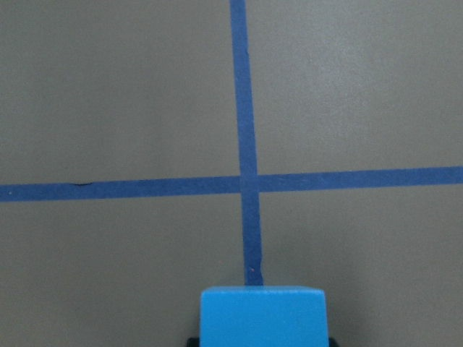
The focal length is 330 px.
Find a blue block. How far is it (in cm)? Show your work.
Pixel: (253, 316)
Endpoints: (200, 316), (325, 316)
Apparent span = 325 - 200 = 125 px
Real span ≈ 4.9 cm
Depth = focal length × real span / apparent span = 330 × 4.9 / 125 = 12.9 cm
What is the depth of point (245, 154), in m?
0.19
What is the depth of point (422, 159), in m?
0.19
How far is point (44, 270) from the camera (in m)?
0.18
